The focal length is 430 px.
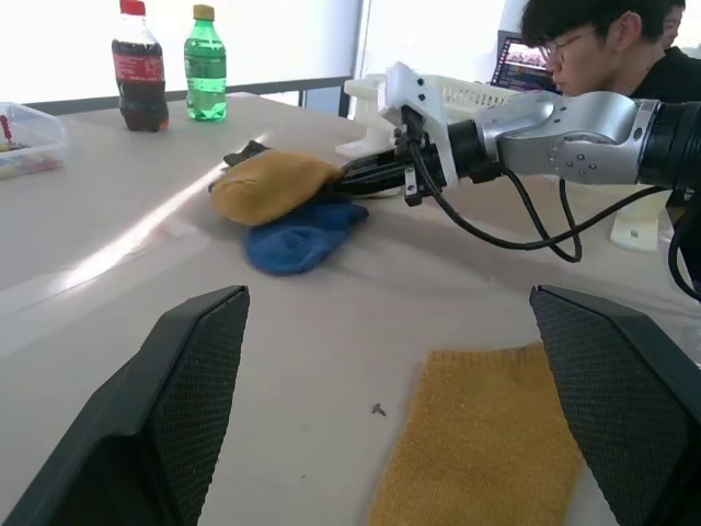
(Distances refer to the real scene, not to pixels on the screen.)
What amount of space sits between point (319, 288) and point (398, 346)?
0.077 meters

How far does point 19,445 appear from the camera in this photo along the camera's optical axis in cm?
18.6

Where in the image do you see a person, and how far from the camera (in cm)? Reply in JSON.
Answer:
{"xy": [613, 49], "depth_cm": 72.8}

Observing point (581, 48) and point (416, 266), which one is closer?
point (416, 266)

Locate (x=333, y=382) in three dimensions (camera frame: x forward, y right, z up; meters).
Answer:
(0.240, -0.007, -0.064)

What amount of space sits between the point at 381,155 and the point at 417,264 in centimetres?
11.1

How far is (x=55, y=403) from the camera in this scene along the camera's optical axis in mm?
206

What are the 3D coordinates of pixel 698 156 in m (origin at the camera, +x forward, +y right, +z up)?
(0.280, 0.229, 0.072)

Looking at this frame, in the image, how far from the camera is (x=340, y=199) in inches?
16.99

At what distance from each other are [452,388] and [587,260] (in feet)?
0.850

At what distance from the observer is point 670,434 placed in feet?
0.198

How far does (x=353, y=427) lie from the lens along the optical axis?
0.216 meters

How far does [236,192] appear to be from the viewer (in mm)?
371

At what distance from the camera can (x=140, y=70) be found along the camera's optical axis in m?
0.568

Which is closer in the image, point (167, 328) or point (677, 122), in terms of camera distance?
point (167, 328)

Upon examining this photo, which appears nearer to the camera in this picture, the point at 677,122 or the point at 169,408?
the point at 169,408

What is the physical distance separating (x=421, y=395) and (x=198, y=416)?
0.172 meters

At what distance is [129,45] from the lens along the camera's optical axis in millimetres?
554
